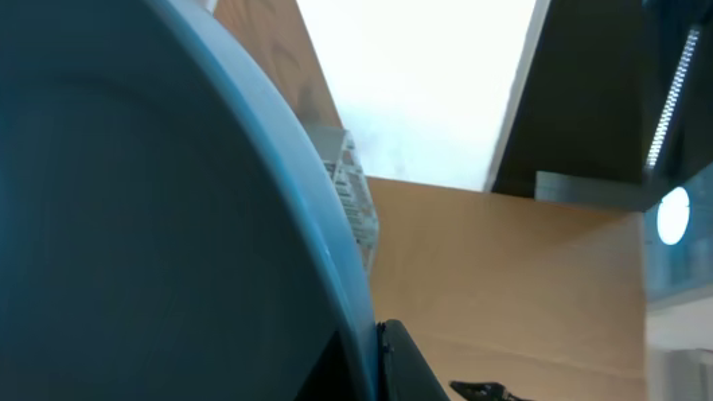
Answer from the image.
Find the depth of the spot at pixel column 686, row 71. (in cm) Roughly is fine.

The depth is 205 cm.

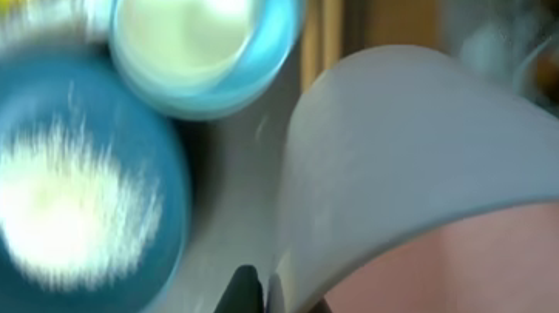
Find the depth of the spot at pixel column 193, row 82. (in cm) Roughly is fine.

The depth is 30 cm.

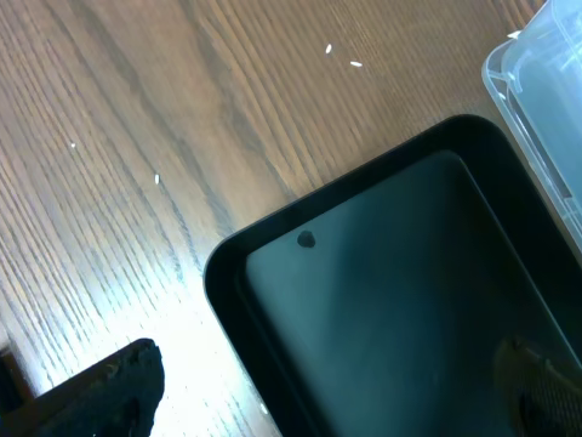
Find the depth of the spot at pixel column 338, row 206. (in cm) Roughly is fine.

The depth is 25 cm.

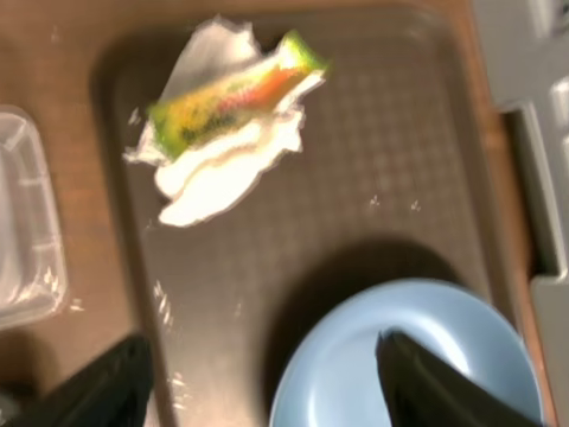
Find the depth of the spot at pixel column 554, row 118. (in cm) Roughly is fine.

The depth is 31 cm.

